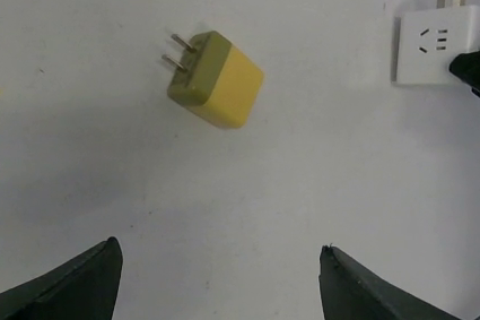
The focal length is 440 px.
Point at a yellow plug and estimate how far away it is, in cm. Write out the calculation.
Pixel: (217, 81)
Edge pixels: (189, 109), (231, 43)
Apparent size = √((231 - 189)² + (109 - 43)²) = 78 px
True size ≈ 4.4 cm
Distance = focal length × true size / apparent size = 440 × 4.4 / 78 = 24.8 cm
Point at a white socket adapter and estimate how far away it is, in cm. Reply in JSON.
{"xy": [437, 34], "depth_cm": 35.6}
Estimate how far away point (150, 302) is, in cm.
27.5
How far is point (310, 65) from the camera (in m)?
0.328
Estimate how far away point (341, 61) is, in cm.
34.8
